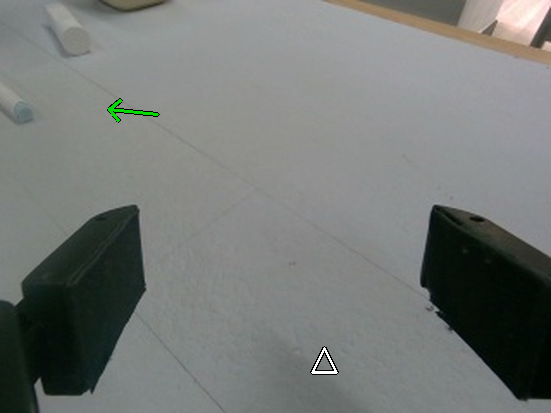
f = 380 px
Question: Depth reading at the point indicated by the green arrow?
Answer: 26.1 centimeters.

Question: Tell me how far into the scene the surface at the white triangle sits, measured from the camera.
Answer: 14.5 centimeters.

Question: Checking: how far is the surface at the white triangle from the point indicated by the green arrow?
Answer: 22.2 centimeters.

